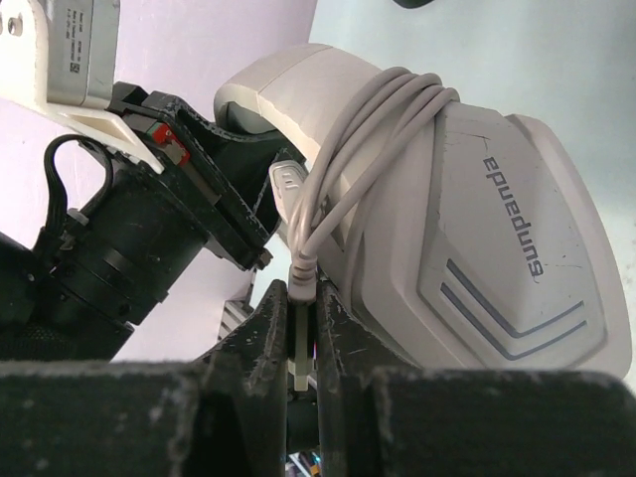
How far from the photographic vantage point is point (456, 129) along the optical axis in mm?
155

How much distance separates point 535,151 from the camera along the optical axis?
0.537ft

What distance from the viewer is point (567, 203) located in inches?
6.35

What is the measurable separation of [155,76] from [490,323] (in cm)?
62.2

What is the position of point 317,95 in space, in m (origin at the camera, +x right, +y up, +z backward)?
(0.000, 0.055, -0.166)

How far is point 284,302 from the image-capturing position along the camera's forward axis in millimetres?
123

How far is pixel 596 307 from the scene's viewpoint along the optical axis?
0.521 feet

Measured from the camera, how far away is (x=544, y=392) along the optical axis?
0.109 feet

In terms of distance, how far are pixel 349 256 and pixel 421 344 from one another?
0.037 m

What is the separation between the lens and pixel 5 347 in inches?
6.05

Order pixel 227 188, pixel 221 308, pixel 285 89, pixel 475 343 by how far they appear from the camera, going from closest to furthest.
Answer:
pixel 475 343 < pixel 285 89 < pixel 227 188 < pixel 221 308

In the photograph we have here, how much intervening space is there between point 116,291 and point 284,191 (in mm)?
88

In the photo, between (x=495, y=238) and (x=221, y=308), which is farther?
(x=221, y=308)

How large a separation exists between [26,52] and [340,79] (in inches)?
4.28

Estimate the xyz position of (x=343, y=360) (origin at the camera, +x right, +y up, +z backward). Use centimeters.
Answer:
(0.5, -2.3, -8.0)

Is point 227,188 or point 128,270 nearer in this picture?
point 128,270

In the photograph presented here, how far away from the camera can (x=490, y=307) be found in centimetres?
14.7
